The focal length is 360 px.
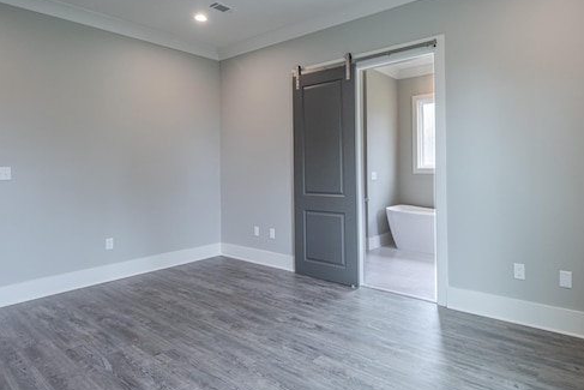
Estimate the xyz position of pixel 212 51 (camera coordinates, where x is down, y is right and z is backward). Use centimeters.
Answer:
(-200, -108, -502)

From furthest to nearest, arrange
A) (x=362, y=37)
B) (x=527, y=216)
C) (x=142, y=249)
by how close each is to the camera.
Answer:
(x=142, y=249), (x=362, y=37), (x=527, y=216)

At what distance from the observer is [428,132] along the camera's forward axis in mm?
5818

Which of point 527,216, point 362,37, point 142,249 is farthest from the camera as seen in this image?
point 142,249

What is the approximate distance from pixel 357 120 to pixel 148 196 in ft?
8.77

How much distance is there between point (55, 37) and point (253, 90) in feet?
6.82

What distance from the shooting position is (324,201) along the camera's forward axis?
3.92 m

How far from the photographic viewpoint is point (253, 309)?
3.24m

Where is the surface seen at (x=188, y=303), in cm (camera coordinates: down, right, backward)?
(99, -93, -345)

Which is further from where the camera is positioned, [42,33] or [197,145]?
[197,145]

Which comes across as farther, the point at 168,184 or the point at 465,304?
the point at 168,184

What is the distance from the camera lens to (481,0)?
272cm

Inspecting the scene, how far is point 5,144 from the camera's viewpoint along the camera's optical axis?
3517mm

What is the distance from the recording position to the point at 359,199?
3.66 metres

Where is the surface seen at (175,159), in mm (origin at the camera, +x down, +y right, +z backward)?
(-468, -1468, -4749)

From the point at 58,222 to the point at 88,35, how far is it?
1970 mm

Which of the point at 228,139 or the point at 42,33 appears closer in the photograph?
the point at 42,33

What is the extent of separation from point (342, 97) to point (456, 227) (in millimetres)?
1715

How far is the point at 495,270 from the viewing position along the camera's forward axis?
9.14 ft

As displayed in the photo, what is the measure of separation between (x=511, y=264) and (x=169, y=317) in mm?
2807

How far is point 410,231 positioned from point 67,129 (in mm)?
4396

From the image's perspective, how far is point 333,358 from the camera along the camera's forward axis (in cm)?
235

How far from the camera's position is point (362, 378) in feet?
6.90
